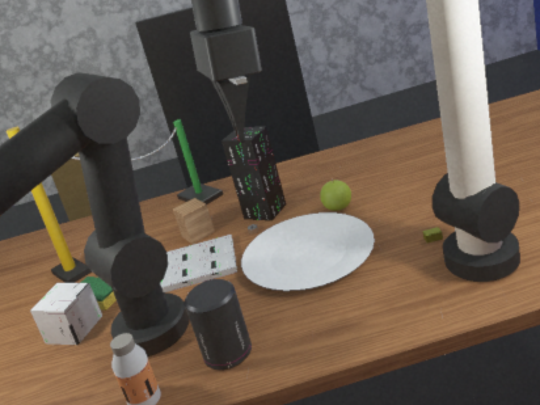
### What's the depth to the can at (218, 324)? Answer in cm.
87.2

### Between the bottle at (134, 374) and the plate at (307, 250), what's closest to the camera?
bottle

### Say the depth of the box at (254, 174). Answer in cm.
122.4

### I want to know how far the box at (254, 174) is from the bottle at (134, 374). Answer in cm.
49.1

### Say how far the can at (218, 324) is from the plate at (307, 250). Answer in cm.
30.2

